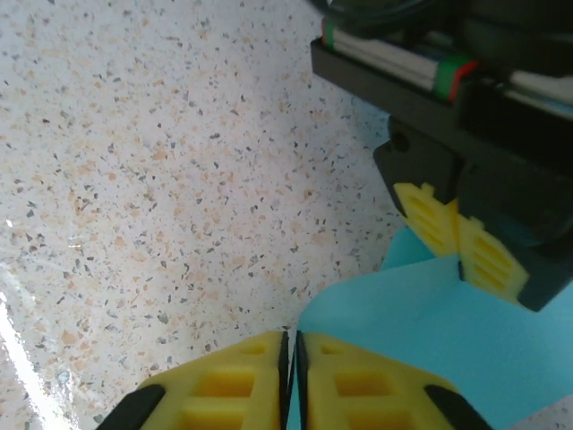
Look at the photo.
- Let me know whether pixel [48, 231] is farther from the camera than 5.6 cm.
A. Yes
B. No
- A
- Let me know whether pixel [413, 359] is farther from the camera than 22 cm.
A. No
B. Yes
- A
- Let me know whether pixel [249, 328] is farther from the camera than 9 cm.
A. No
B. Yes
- B
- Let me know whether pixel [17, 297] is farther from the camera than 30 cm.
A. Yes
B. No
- B
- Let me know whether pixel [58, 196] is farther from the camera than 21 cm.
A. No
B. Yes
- A
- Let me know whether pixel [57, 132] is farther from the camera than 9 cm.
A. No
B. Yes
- B
